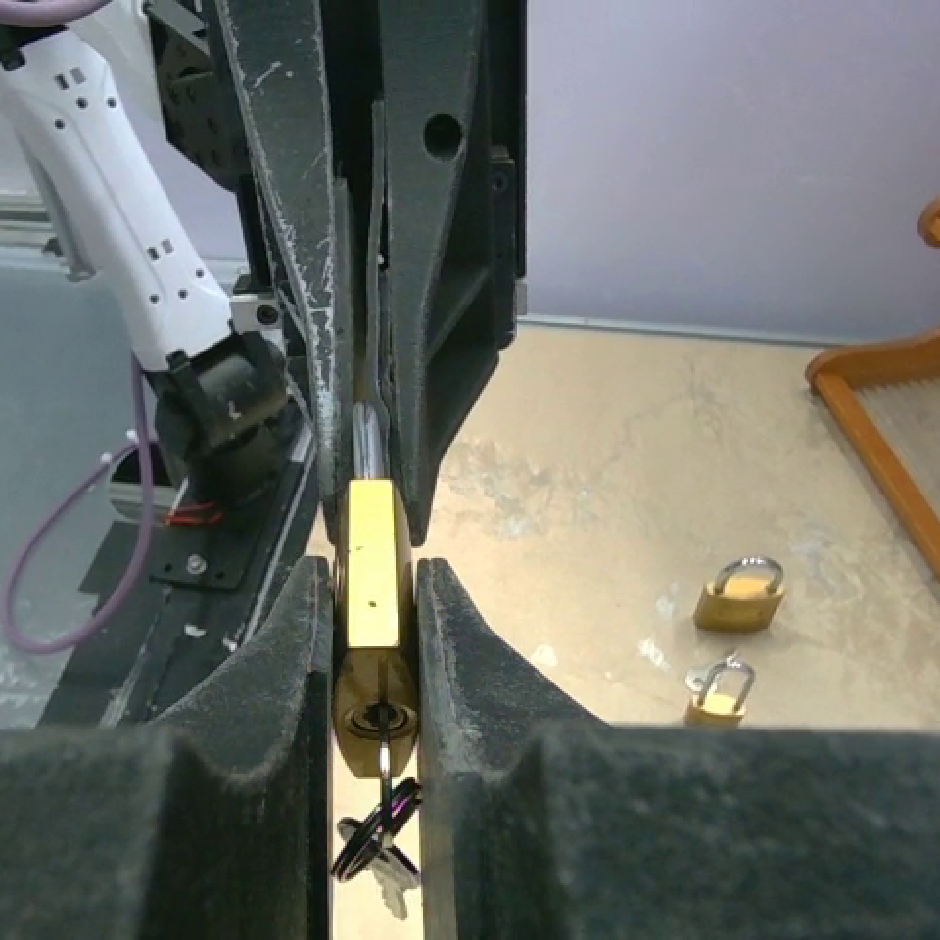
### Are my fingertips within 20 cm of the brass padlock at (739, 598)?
nope

